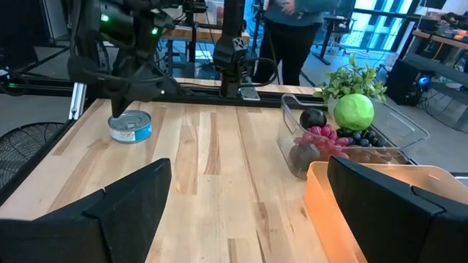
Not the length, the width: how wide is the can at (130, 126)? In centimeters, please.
8.1 centimeters.
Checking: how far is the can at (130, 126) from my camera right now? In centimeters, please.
48.4 centimeters.
